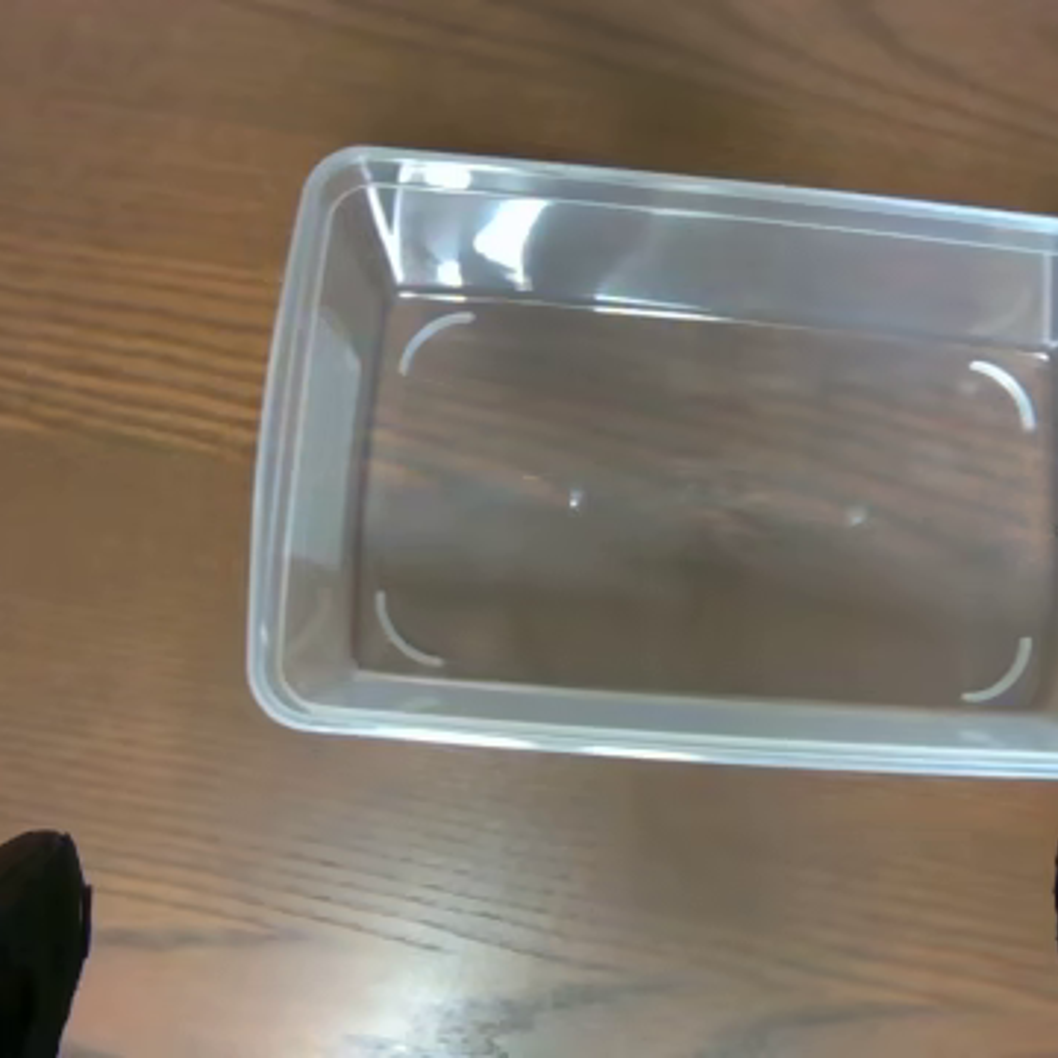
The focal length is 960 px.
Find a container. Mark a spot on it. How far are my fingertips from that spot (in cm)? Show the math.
Where the fingertips would meet: pixel (594, 869), depth ≈ 9.5 cm
Container: pixel (756, 465), depth ≈ 40.6 cm
Forward = object depth - fingertip depth = 40.6 - 9.5 = 31.1 cm
Right of the fingertips ≈ 6.5 cm
Down from the fingertips ≈ -6.2 cm
Distance = √(forward² + right² + down²) = √(31.1² + 6.5² + (-6.2)²) = 32.4 cm
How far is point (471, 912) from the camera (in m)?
0.375
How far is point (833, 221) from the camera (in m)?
0.321
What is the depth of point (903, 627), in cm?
40.2
